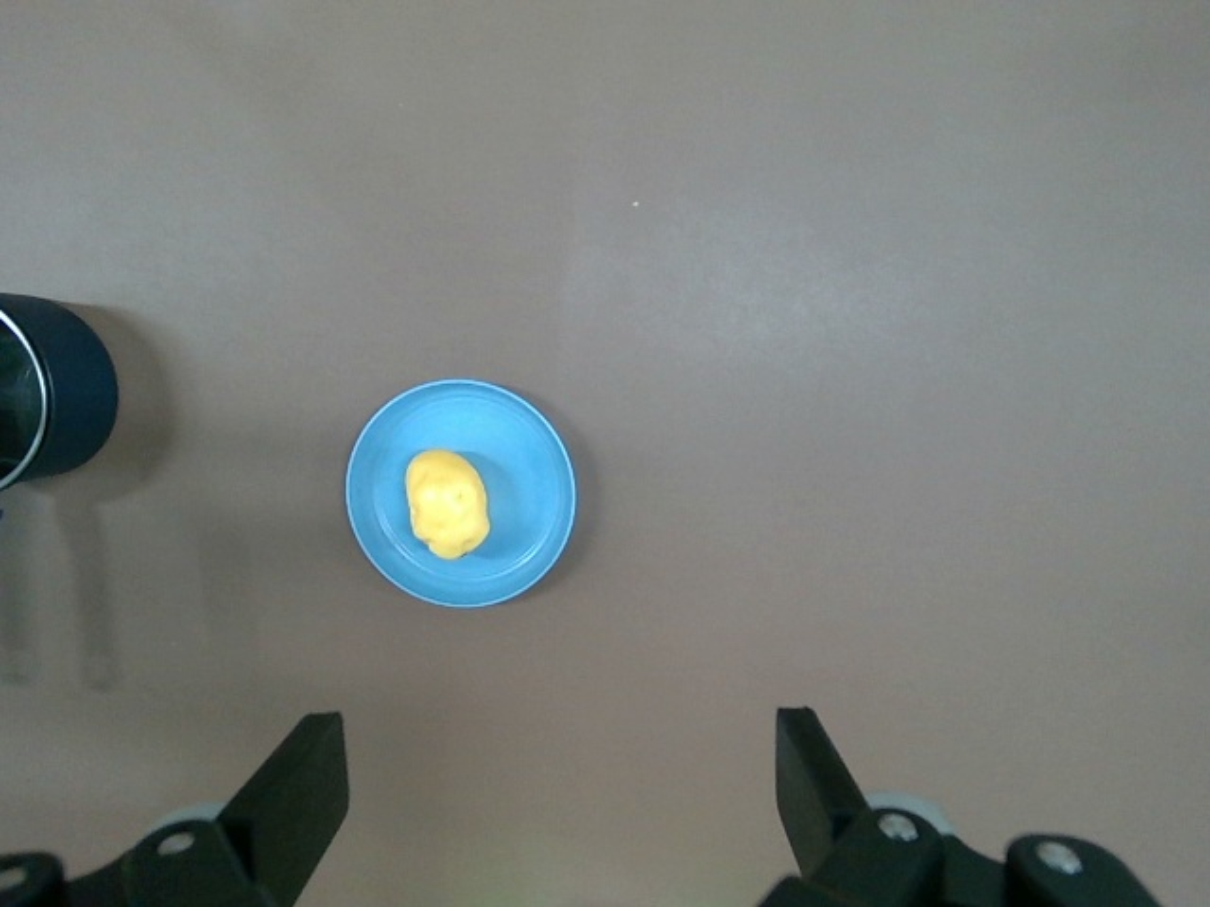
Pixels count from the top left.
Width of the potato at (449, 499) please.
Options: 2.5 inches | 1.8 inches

2.5 inches

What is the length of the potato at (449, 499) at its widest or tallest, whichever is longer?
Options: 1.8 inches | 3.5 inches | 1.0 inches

3.5 inches

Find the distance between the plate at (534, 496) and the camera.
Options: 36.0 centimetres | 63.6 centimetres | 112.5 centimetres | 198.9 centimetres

63.6 centimetres

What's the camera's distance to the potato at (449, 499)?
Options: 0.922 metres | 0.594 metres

0.594 metres

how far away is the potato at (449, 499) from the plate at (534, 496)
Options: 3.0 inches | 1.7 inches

3.0 inches

